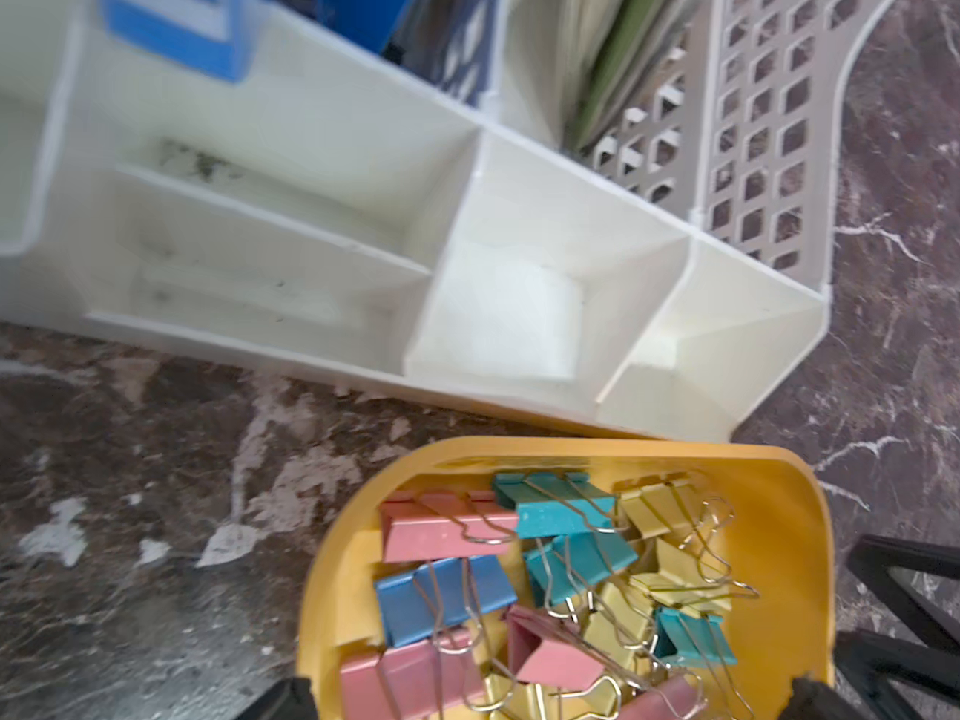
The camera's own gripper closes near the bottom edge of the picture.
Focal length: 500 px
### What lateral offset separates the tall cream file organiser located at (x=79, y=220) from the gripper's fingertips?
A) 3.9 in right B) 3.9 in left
B

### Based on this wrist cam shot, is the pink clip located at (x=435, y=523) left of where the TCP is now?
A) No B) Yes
B

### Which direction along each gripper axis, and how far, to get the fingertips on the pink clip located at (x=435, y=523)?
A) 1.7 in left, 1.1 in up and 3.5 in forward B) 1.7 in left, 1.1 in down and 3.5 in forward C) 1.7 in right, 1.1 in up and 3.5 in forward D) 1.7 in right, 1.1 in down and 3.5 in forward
B

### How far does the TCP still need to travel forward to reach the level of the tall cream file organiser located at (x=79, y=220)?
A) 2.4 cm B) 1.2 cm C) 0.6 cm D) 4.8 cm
D

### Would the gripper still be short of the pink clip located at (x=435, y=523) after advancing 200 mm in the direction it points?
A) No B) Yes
A

